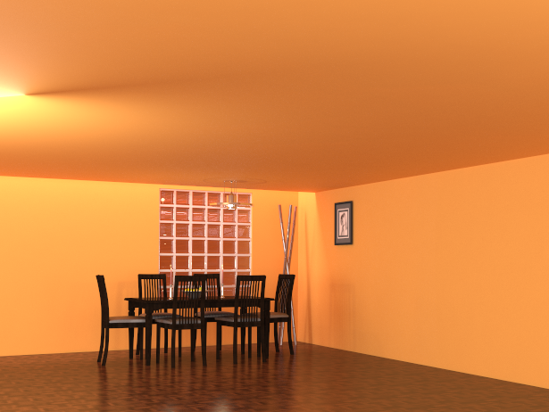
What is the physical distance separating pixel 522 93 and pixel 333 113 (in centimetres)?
104

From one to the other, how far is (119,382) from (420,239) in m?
2.89

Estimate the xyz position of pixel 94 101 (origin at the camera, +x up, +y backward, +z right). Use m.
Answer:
(0.52, -4.07, -0.90)

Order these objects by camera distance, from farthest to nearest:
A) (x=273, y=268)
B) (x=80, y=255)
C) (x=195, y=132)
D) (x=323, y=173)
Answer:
1. (x=273, y=268)
2. (x=80, y=255)
3. (x=323, y=173)
4. (x=195, y=132)

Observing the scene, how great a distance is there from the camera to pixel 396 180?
7472 mm

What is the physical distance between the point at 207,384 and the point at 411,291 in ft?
7.34

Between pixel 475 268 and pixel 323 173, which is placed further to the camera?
pixel 323 173

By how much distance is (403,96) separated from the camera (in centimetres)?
383

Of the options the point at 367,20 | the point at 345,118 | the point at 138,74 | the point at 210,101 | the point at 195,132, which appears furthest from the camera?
the point at 195,132

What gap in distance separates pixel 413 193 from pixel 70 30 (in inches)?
189

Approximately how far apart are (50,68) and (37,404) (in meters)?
2.60

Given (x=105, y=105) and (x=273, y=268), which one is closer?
(x=105, y=105)

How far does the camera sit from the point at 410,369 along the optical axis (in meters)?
6.66

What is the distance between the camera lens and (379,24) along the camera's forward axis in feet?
8.84

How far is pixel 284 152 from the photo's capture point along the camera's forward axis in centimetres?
577

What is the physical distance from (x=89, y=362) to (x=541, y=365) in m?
4.01

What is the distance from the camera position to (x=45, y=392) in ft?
18.4

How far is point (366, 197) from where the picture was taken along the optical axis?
796 centimetres

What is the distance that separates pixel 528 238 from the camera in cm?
582

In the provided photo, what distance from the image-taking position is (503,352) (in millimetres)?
6018

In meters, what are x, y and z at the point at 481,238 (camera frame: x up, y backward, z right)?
(-0.26, -6.31, 1.68)

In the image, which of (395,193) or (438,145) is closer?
(438,145)

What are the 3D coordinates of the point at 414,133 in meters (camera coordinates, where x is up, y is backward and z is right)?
(0.45, -4.88, 0.87)
